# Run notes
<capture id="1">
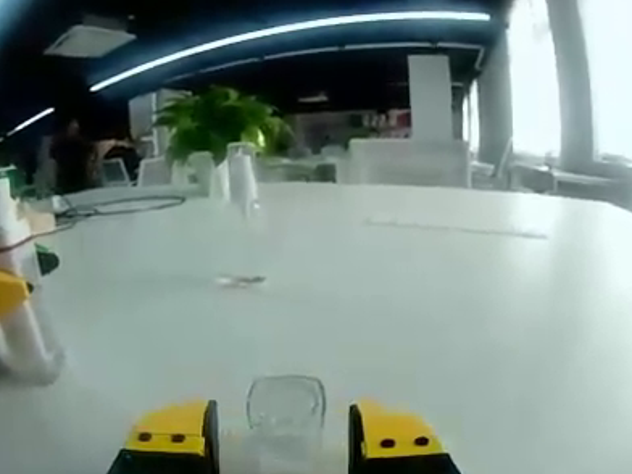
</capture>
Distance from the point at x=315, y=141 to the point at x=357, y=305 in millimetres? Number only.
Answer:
5198
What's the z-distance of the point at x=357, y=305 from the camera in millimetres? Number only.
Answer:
249
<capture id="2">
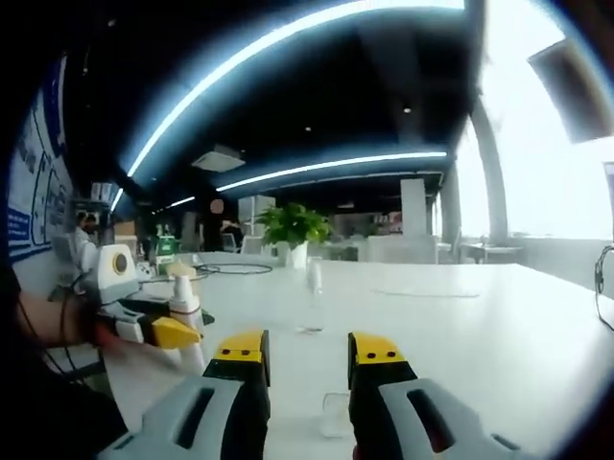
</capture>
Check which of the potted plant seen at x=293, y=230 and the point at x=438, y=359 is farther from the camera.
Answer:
potted plant seen at x=293, y=230
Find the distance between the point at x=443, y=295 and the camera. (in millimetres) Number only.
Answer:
436
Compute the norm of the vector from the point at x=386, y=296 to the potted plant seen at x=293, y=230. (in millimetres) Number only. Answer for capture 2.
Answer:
547
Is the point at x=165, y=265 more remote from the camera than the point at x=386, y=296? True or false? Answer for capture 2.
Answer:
True.
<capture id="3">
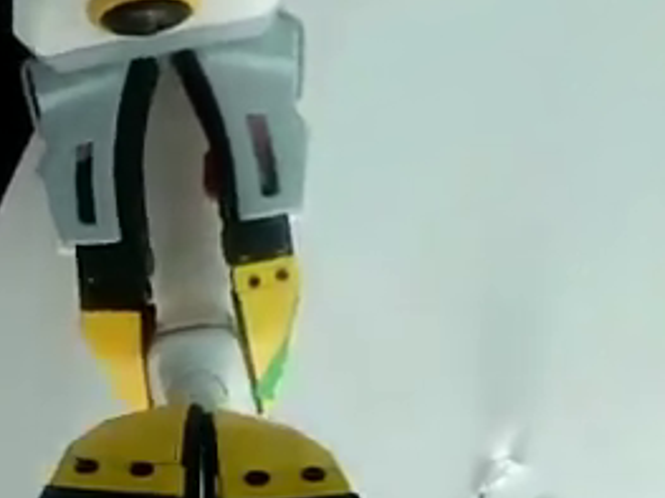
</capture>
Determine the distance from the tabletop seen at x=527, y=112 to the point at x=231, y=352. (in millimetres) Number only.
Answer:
204
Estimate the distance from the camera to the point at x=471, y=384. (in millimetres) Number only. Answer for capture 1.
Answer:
151
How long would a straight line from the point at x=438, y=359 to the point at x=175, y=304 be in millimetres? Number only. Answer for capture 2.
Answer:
297
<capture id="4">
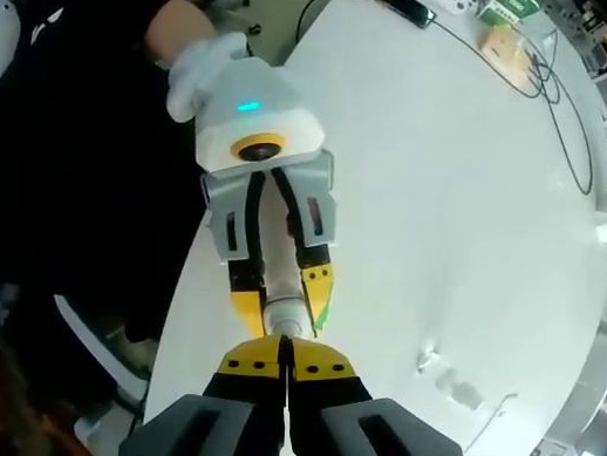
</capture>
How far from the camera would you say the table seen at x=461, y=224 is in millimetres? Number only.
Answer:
255
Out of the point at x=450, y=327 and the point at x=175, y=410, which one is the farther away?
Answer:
point at x=450, y=327
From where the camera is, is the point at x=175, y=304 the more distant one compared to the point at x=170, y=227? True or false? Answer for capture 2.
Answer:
False.
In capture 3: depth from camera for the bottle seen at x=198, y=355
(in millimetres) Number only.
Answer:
149
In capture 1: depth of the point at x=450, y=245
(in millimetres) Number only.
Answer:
397
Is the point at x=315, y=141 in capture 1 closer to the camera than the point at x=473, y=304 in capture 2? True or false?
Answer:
False.
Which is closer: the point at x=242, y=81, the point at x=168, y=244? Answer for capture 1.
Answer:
point at x=168, y=244
